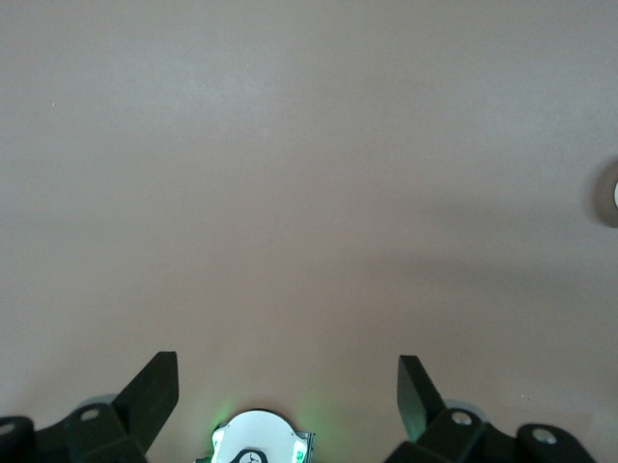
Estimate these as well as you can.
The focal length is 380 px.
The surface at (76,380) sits 0.727 m from the camera.
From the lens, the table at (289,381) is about 0.705 m away.
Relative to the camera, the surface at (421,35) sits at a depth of 0.553 m.
